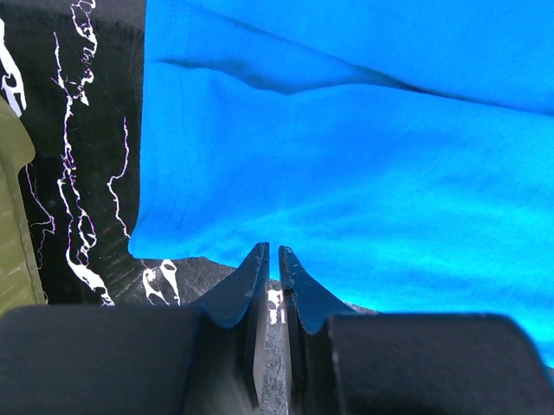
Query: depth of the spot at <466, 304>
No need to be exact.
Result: Around 14 cm.
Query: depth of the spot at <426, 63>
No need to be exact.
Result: Around 13 cm.
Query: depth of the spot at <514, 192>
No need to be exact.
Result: Around 12 cm.
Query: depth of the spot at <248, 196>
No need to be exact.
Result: Around 14 cm.
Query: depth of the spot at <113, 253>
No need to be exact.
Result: Around 21 cm.
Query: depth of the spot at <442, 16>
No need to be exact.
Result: Around 13 cm.
